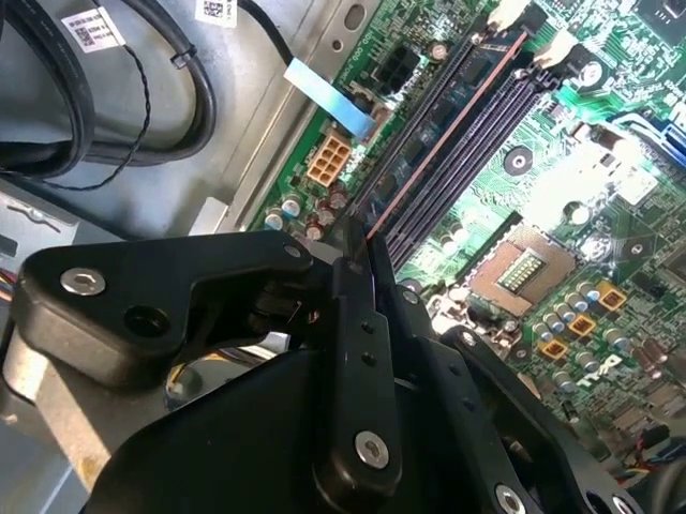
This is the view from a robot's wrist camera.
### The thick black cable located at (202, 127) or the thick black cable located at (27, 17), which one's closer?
It looks like the thick black cable located at (27, 17) is nearer.

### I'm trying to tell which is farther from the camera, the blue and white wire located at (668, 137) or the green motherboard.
The green motherboard is further away.

